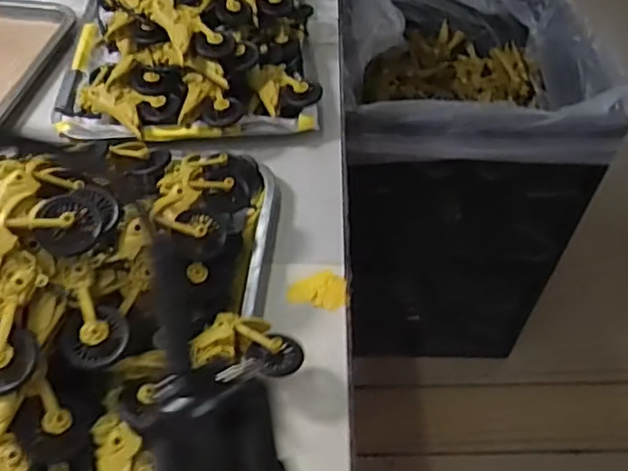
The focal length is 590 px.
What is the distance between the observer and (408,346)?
1.194 meters

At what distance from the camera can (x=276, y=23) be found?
0.640 metres

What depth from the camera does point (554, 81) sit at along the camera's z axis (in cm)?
94.1

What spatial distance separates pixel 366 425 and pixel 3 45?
941 millimetres

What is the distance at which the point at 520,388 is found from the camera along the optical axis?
1347 mm

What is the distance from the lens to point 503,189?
897 mm

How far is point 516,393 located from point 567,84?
30.00 inches

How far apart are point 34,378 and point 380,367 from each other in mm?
946

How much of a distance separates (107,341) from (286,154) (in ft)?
0.915

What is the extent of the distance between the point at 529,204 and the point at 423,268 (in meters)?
0.231

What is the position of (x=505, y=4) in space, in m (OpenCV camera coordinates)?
(0.340, -0.409, 1.025)

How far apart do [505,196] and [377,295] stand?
0.341 metres

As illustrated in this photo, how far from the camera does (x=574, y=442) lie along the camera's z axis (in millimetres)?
1308

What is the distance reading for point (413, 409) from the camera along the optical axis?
1.214m

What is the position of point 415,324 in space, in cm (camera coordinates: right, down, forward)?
(20.2, 17.7, 116.1)

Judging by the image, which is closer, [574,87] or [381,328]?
[574,87]

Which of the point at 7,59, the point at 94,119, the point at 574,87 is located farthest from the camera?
the point at 574,87

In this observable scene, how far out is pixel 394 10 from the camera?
0.948m

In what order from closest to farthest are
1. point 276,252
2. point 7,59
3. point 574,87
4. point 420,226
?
point 276,252 < point 7,59 < point 574,87 < point 420,226

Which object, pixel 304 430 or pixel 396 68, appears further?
pixel 396 68

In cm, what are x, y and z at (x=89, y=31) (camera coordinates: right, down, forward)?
(-25.0, -22.9, 66.3)

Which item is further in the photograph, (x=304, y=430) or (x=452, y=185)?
(x=452, y=185)

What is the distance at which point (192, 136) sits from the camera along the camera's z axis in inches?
22.24
